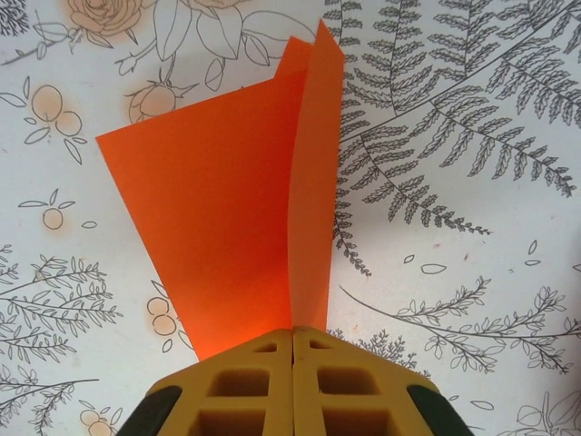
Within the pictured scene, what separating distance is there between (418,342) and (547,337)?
0.046m

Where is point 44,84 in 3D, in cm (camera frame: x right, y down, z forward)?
(-8.7, -4.7, 12.5)

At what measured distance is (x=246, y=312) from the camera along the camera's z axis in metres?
0.127

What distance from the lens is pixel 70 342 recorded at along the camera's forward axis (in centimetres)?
14.6

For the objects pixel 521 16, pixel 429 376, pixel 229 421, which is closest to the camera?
pixel 229 421

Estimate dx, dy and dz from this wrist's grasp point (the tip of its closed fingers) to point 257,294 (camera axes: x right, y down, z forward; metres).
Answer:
(-0.012, -0.007, 0.031)

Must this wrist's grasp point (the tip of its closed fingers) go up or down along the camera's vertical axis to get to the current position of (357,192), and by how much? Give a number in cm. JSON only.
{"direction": "up", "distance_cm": 4.3}

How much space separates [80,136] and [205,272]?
0.067 m

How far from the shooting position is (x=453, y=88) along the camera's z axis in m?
0.115

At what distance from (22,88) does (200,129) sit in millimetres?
71

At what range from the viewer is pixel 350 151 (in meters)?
0.121

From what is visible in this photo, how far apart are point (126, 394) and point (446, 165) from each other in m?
0.155

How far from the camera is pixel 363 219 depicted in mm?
126

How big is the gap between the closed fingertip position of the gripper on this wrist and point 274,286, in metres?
0.031

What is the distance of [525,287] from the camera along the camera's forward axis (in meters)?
0.126

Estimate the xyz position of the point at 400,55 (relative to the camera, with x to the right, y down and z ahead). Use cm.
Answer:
(3.5, -5.2, 11.4)

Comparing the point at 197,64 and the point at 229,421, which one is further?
the point at 197,64

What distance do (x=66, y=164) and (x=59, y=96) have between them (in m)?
0.024

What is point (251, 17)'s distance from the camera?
0.115 metres

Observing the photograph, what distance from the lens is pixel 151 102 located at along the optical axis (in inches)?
4.86

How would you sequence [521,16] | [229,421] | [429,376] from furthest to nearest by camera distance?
[429,376] → [521,16] → [229,421]

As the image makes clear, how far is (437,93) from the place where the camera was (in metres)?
0.115

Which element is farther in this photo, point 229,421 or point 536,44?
point 536,44

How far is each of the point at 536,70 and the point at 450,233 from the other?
58 mm

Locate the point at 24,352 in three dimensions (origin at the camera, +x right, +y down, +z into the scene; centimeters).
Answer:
(-11.2, 5.7, 14.9)

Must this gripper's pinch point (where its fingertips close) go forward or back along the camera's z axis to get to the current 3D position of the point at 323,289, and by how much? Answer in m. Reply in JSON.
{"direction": "forward", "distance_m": 0.032}
